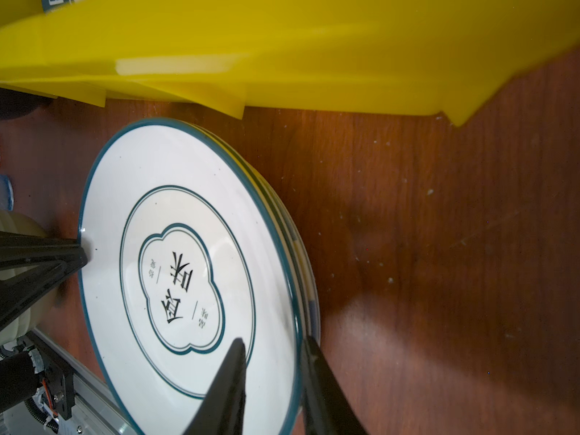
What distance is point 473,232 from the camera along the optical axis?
105 mm

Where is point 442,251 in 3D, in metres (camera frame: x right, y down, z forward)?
(0.065, 0.013, 0.111)

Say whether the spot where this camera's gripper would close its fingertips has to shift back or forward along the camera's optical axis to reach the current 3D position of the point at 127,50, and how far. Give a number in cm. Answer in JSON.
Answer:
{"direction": "back", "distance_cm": 4.8}

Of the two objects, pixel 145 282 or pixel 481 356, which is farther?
pixel 145 282

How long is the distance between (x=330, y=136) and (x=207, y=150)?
6.2 cm

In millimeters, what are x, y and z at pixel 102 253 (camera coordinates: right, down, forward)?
(-149, 26, 183)

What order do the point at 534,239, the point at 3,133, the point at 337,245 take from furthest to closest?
1. the point at 3,133
2. the point at 337,245
3. the point at 534,239

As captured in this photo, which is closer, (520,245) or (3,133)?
(520,245)

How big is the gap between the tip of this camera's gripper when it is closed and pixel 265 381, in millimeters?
34

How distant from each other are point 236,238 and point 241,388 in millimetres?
69

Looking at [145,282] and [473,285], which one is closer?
[473,285]

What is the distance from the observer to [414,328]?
0.119 metres

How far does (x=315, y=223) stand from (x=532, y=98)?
0.095 m

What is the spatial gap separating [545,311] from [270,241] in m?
0.105

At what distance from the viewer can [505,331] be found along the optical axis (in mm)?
104

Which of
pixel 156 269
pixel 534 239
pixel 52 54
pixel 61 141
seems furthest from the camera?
pixel 61 141

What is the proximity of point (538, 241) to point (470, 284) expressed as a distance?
26 mm

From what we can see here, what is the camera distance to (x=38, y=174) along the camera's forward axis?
313 mm

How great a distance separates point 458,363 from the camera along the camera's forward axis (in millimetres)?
112

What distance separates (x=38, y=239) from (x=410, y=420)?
0.856 feet

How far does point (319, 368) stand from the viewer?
77 millimetres

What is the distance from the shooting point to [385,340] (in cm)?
12.5

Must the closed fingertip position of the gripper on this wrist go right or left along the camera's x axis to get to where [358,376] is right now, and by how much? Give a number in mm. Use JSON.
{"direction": "right", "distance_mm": 44}

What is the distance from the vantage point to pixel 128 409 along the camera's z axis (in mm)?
167

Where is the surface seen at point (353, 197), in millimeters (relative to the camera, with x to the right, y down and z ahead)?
(31, -10, 125)

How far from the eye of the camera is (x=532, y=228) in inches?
3.83

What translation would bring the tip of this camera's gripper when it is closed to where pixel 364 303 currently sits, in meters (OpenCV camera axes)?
(0.045, -0.008, 0.032)
